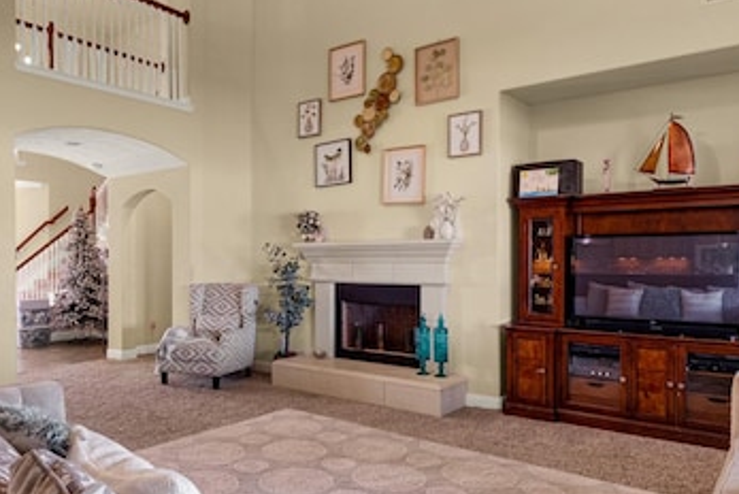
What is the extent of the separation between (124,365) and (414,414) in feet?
11.5

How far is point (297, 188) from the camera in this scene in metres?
5.95

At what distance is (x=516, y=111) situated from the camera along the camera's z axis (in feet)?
16.5

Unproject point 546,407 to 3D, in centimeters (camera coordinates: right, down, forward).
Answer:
(125, 117, 453)

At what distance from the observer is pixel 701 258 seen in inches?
168

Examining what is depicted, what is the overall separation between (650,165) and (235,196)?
3.77 m

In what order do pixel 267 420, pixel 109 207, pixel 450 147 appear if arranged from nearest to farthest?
pixel 267 420 → pixel 450 147 → pixel 109 207

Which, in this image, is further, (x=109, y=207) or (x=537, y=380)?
(x=109, y=207)

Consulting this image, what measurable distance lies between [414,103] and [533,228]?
144 centimetres

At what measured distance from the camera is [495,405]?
482cm

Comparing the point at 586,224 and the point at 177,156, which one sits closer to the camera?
the point at 586,224

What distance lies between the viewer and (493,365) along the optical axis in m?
4.86

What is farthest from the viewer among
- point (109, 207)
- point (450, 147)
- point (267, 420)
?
point (109, 207)

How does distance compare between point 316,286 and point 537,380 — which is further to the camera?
point 316,286

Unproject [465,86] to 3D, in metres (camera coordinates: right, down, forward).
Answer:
(0.72, -1.25, 4.95)

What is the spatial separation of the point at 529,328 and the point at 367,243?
1469 mm

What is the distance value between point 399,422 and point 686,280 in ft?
6.98

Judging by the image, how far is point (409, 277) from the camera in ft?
16.8

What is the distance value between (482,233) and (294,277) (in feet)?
6.16

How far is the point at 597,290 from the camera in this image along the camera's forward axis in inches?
179

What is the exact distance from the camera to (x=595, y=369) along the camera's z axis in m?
4.45

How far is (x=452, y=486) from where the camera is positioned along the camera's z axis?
10.1 ft

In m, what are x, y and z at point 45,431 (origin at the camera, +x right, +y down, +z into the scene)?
(-0.74, 0.42, 1.28)
